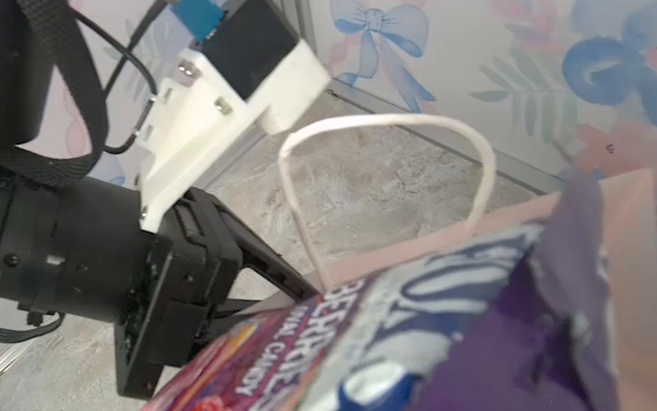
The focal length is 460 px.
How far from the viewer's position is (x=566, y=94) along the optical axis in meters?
0.533

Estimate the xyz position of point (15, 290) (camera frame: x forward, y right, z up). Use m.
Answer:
(0.149, -0.119, -0.031)

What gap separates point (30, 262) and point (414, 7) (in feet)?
1.697

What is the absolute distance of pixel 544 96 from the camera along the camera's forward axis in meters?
0.548

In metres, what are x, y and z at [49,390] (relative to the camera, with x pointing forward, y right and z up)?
(0.474, -0.331, -0.211)

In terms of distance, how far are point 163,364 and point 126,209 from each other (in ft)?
0.201

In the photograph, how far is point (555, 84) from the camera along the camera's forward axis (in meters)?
0.534

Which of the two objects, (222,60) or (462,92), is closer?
(222,60)

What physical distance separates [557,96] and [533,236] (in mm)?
491

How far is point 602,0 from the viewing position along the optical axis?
46.3 cm

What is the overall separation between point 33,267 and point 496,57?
509 mm

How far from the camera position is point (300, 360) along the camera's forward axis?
84 millimetres

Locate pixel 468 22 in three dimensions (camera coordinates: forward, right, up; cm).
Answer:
(54.5, 12.8, 17.2)

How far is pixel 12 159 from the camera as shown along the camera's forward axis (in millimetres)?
140

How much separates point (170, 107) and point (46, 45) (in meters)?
0.057

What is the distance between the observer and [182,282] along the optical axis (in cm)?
15.5

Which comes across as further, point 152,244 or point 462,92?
point 462,92

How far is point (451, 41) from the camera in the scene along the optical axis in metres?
0.572

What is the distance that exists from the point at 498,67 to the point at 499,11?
0.058 m

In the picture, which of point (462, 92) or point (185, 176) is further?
point (462, 92)

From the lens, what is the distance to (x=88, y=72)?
0.132 meters
